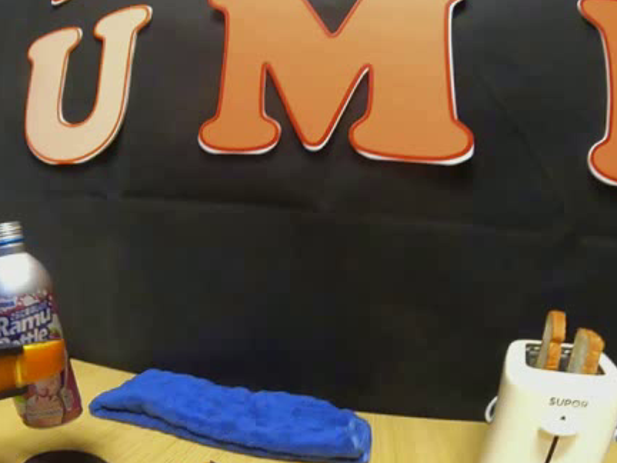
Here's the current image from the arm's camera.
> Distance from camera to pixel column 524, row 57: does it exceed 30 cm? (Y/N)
Y
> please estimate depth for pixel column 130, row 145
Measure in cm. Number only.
67.4
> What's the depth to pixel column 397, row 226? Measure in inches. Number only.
22.5
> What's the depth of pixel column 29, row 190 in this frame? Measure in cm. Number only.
73.4
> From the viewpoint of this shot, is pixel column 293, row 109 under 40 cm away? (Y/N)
N
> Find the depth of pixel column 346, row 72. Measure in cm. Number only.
57.1
